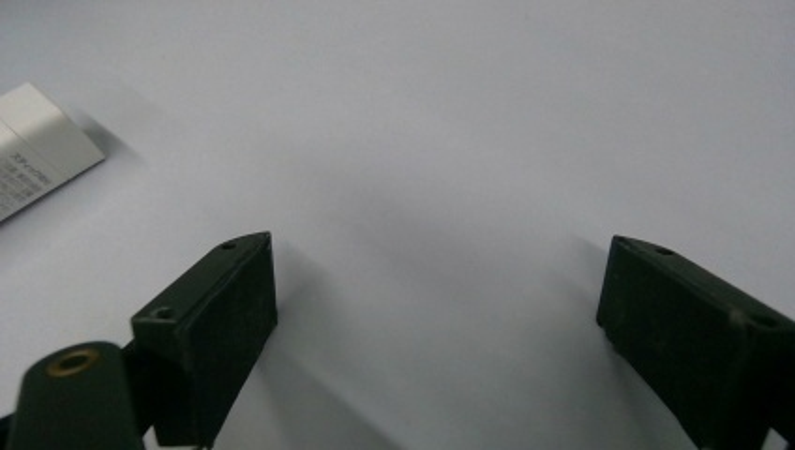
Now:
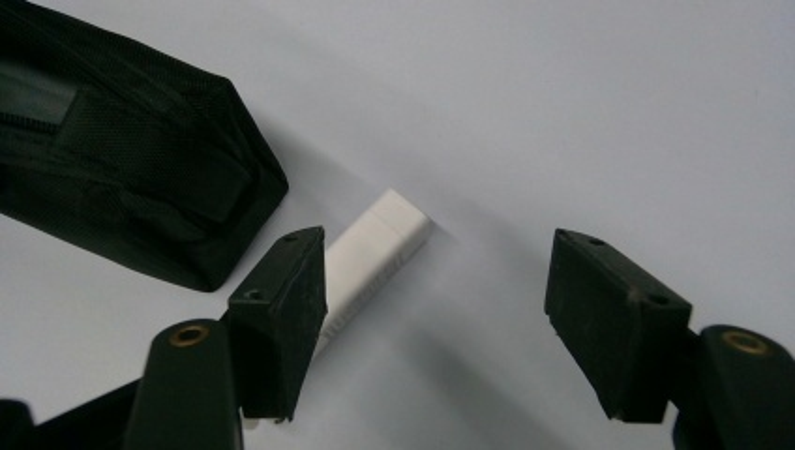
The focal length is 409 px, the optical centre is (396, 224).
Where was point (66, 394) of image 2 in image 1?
out of view
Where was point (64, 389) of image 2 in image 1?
out of view
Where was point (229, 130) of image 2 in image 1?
out of view
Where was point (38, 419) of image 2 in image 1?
out of view
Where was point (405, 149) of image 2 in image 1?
[118, 70]
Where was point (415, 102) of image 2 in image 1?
[148, 27]
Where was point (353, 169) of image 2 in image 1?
[43, 91]
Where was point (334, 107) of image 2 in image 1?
[47, 30]
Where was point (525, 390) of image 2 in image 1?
hidden
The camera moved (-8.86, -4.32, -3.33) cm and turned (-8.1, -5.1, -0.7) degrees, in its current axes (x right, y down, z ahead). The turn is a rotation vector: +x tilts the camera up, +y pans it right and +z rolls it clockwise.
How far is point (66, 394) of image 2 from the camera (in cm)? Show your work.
Match in image 1: out of view, so can't triangulate
Estimated depth ≈ 14.9 cm
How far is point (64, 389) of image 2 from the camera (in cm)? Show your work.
Match in image 1: out of view, so can't triangulate
Estimated depth ≈ 14.9 cm
